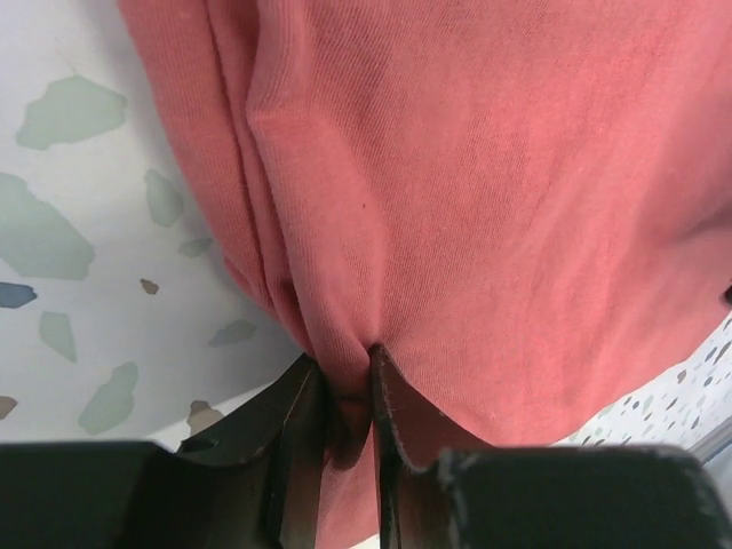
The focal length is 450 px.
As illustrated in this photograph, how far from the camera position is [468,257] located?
0.124 meters

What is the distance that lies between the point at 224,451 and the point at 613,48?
0.129 meters

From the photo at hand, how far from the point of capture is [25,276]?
0.097 meters

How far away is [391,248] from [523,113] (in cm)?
4.7

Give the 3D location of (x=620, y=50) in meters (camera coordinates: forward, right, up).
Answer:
(0.116, 0.065, 0.060)

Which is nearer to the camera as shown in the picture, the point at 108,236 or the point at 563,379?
the point at 108,236

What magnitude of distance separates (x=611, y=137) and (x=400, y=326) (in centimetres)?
8.2

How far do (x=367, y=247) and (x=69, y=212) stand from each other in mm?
66

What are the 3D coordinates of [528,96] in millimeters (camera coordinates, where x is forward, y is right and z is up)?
(109, 38, 45)

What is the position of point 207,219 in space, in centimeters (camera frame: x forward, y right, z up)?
(10.4, -3.9, 1.4)

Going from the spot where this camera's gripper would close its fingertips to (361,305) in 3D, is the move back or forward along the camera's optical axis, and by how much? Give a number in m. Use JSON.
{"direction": "back", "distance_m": 0.034}

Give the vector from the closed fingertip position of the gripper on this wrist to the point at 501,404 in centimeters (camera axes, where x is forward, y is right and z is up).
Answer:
(1.4, 5.5, -2.1)

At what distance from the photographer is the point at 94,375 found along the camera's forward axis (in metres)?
0.115

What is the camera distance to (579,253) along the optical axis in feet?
0.483

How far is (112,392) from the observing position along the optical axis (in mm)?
120

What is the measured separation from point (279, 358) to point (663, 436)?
16.99 inches

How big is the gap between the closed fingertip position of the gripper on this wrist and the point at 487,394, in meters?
0.052

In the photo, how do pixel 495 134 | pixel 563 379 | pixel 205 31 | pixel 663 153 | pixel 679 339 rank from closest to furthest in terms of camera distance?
pixel 205 31 < pixel 495 134 < pixel 663 153 < pixel 563 379 < pixel 679 339

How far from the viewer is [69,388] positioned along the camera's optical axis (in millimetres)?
113

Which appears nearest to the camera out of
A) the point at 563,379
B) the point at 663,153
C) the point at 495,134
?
the point at 495,134

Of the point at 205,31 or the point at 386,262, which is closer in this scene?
the point at 205,31

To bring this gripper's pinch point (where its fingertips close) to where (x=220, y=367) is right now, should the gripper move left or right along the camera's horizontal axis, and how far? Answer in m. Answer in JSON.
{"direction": "left", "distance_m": 0.038}

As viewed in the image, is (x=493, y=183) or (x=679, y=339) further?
(x=679, y=339)

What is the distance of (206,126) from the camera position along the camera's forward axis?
91 millimetres

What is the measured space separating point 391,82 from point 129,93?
0.180 feet

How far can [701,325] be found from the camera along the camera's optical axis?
0.218 meters

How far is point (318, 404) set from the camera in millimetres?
107
